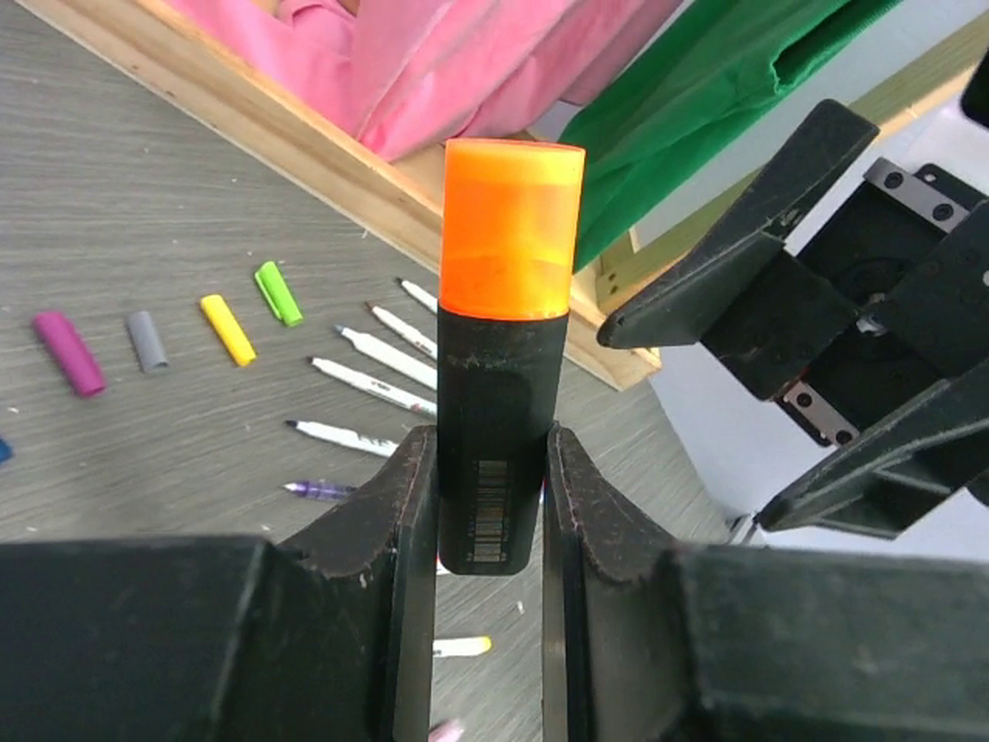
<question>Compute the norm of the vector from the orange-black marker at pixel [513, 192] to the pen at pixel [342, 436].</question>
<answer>Around 28.0 cm, point to point.</answer>
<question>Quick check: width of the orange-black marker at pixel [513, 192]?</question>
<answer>Around 2.6 cm, I'd say.</answer>
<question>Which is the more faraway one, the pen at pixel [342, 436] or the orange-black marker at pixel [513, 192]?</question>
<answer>Looks like the pen.</answer>
